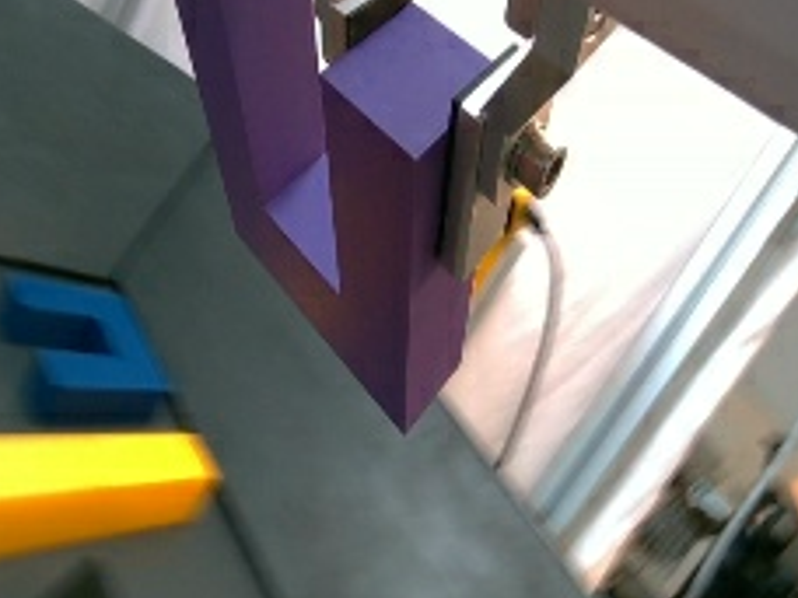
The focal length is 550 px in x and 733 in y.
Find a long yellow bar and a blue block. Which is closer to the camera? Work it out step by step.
Long yellow bar: pixel (5, 494), depth: about 29.7 cm
Blue block: pixel (96, 361), depth: about 42.8 cm
Compare the depths: 29.7 < 42.8
Closer to the camera: long yellow bar
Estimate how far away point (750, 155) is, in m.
0.506
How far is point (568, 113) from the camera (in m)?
0.607
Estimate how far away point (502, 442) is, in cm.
57.6
